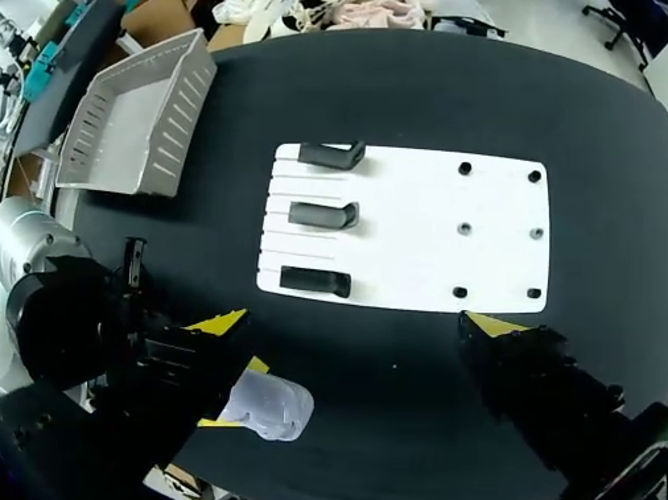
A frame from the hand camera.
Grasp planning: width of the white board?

around 6.3 inches

